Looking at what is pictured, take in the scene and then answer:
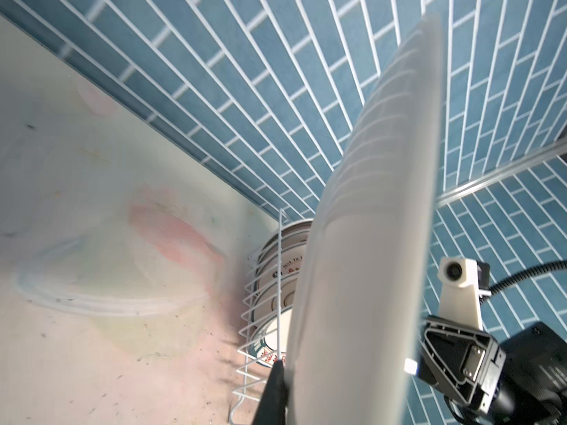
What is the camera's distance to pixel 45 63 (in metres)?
0.323

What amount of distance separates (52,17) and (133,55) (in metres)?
0.084

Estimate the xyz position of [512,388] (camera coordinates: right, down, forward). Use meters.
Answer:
(0.233, 0.166, 0.216)

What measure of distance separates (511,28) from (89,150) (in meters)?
0.701

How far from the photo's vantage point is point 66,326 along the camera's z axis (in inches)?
8.74

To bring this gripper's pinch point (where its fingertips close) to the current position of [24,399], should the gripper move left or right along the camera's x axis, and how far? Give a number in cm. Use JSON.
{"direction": "left", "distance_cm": 20.3}

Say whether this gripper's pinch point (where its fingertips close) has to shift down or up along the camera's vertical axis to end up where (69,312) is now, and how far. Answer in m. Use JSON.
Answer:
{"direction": "down", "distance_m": 0.030}

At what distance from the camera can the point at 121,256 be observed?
0.959ft

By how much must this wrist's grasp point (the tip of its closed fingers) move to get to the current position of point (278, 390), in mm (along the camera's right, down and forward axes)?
(-5, -7, -20)

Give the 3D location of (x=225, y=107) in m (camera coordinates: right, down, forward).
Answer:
(-0.107, -0.179, 0.463)

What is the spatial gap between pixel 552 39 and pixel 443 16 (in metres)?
0.261

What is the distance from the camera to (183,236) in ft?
1.271

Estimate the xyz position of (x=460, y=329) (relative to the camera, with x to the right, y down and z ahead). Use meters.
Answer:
(0.160, 0.099, 0.199)

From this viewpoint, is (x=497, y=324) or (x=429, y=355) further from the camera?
(x=497, y=324)

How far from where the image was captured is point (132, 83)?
16.12 inches

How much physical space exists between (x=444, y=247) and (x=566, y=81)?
481mm

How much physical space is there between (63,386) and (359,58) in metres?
0.556

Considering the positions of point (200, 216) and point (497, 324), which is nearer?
point (200, 216)

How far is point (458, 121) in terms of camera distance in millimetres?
587

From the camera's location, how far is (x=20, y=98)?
0.924 feet

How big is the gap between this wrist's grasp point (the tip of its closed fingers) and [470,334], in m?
0.200

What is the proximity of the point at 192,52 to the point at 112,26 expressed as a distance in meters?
0.098

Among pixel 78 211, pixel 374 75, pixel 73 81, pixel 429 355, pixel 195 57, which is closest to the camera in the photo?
pixel 429 355

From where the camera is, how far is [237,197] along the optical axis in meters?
0.577

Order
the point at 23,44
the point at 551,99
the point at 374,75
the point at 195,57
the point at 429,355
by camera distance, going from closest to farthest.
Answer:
1. the point at 429,355
2. the point at 23,44
3. the point at 195,57
4. the point at 374,75
5. the point at 551,99

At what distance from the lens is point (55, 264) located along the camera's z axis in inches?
9.31

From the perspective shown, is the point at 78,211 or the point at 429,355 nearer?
the point at 429,355
